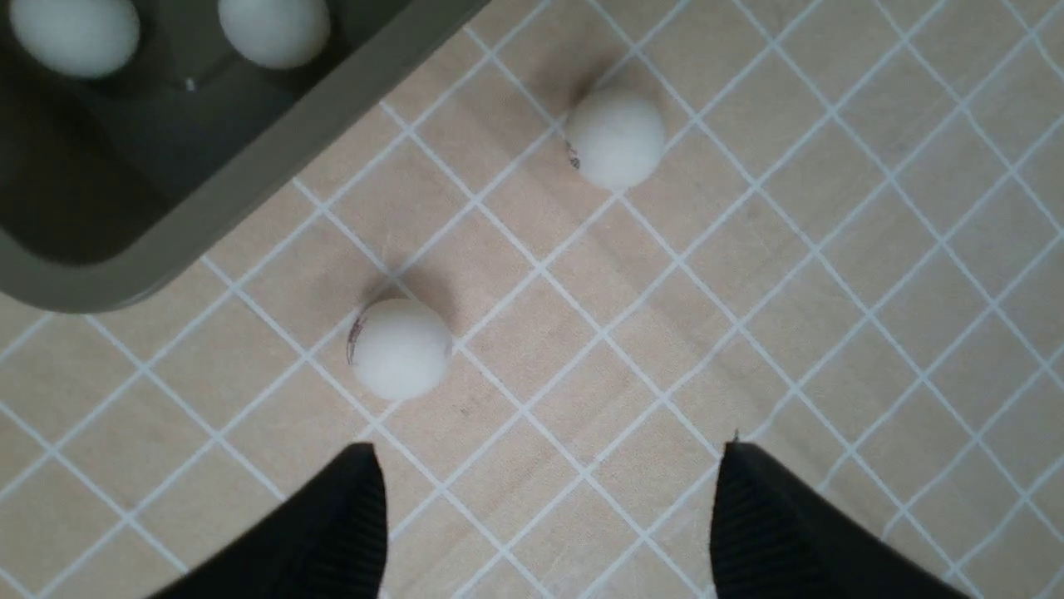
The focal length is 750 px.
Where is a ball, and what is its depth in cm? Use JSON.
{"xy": [615, 127], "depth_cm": 28.3}
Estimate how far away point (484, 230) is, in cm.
31.4
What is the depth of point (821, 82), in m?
0.331
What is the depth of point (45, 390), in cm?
29.3
